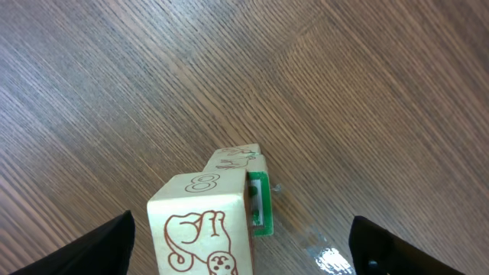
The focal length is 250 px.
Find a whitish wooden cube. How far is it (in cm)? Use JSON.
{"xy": [197, 207], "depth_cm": 7.5}
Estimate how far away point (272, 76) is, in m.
0.156
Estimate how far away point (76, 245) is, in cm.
6.7
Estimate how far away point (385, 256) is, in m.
0.072
